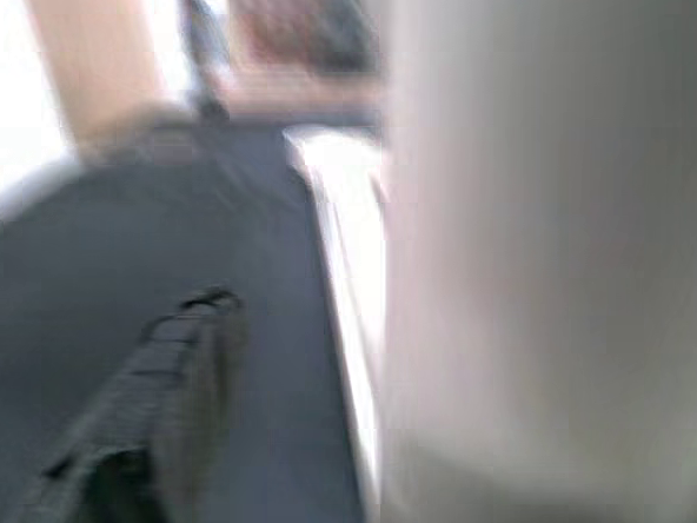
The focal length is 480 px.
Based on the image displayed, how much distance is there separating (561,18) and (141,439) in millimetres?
85

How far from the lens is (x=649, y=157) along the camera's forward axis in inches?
2.86

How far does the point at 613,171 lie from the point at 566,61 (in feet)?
0.061

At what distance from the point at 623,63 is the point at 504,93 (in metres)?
0.018

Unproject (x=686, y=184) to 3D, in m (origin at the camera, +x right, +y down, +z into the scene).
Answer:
(0.052, -0.012, 0.073)

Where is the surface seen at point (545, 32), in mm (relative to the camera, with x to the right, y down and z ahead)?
(30, -35, 73)

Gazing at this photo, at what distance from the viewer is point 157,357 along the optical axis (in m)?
0.073

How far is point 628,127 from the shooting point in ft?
0.235

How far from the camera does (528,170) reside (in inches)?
3.12

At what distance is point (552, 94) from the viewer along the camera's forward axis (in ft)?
0.241

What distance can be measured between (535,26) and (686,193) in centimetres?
3.5

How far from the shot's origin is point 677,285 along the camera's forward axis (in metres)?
0.080

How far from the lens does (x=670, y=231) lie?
0.076 m

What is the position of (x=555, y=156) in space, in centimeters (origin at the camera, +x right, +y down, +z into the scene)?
(3.3, -1.7, 7.7)

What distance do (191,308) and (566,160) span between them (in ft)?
0.249

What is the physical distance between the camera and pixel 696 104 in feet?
0.246

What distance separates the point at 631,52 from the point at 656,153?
0.019 metres

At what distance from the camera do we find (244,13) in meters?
0.968
